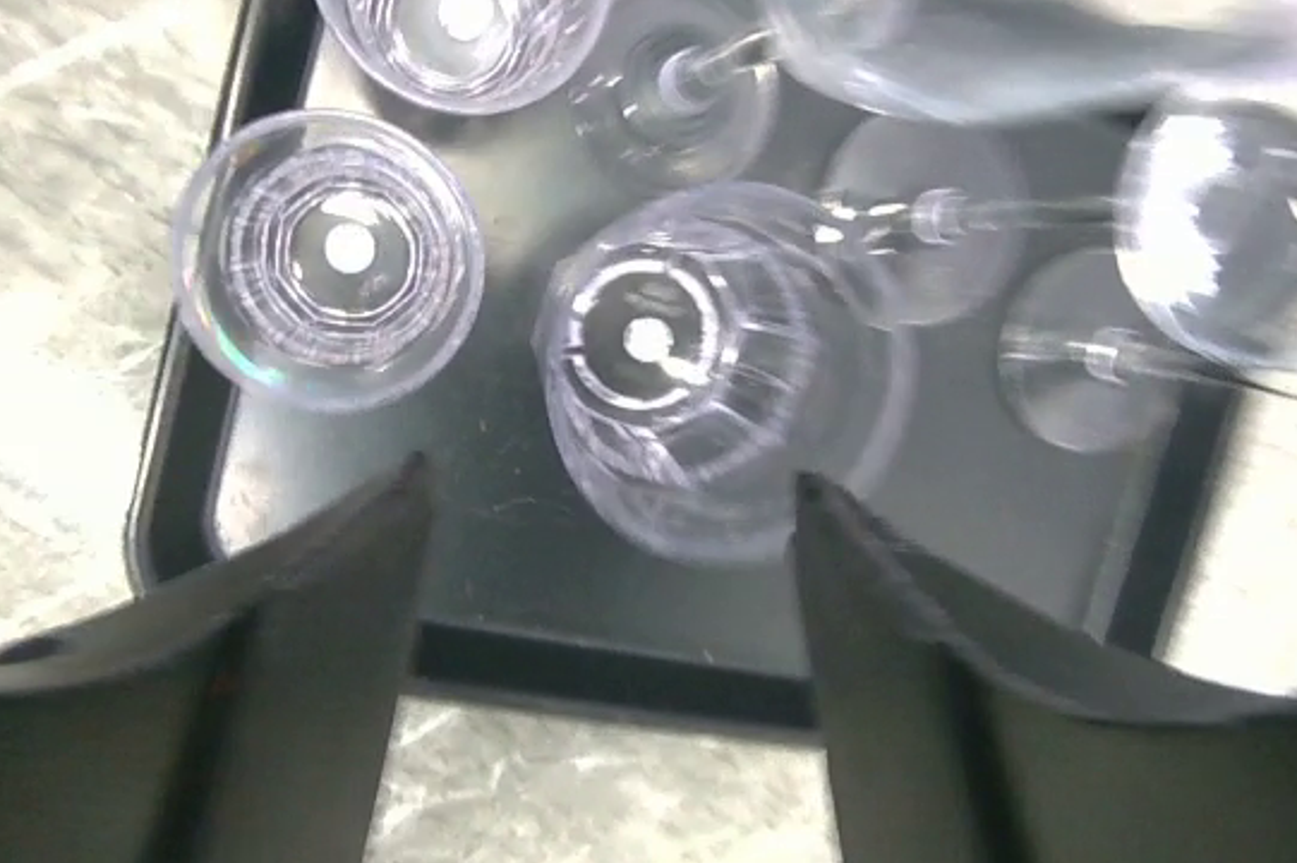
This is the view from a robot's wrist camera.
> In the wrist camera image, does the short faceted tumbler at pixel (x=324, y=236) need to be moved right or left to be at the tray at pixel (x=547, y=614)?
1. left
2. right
2
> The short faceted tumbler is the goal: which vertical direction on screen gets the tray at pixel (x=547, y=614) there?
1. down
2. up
2
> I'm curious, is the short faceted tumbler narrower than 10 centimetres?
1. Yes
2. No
1
